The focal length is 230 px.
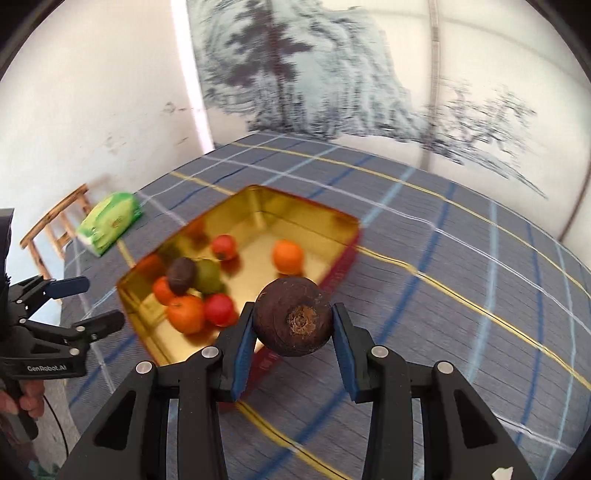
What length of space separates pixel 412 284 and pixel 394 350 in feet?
0.271

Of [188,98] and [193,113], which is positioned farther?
[193,113]

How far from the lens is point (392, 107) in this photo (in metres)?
0.488

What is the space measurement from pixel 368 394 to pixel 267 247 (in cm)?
24.1

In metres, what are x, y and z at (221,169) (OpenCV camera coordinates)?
(-0.173, -0.193, 0.495)

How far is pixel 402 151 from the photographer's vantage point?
21.85 inches

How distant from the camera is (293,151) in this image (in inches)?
21.24

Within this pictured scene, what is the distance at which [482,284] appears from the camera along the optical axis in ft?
0.701

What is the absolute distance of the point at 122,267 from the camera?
281 millimetres

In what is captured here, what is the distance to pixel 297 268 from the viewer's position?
23.9 cm

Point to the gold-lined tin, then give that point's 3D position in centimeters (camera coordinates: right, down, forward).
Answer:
[258, 206], at (-5.3, -6.7, 33.6)

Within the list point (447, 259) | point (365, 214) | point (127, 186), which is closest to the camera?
point (447, 259)

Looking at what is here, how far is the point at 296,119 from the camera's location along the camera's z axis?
0.691m

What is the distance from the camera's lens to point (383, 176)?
0.417m

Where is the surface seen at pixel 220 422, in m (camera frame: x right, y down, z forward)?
(-0.061, 0.143, 0.142)

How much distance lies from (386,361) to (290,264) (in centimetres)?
17.1

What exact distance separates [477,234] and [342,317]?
32.9 cm

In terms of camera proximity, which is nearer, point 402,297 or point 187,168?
point 402,297
